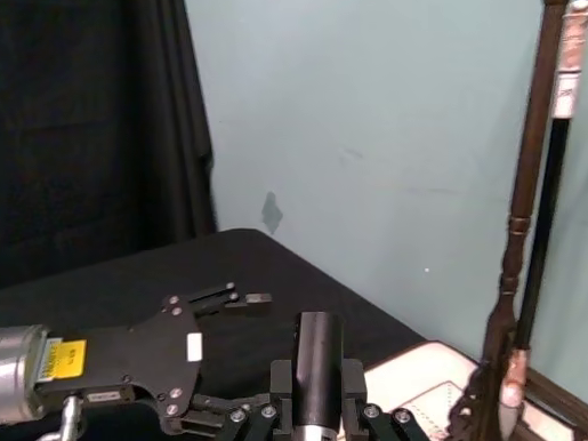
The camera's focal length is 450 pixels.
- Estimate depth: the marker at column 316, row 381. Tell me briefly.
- Close to 156 mm.
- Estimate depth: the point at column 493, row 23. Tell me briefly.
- Close to 353 mm.
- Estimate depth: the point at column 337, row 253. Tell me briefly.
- Close to 612 mm.
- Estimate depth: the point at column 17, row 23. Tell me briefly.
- Close to 697 mm.
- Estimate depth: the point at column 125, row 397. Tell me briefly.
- Close to 271 mm.
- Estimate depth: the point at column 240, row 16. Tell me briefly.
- Close to 682 mm.
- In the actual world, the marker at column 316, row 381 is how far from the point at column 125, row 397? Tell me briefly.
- 168 mm or so.
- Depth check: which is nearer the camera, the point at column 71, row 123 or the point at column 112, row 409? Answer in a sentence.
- That's the point at column 112, row 409.
